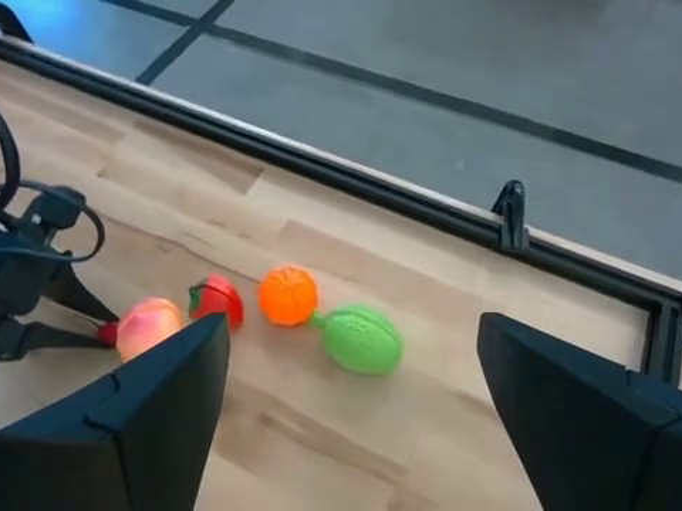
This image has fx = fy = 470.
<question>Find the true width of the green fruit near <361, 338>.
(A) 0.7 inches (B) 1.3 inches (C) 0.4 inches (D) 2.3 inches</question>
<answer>D</answer>
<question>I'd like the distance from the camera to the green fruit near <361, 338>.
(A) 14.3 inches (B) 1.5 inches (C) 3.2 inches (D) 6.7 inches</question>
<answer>A</answer>
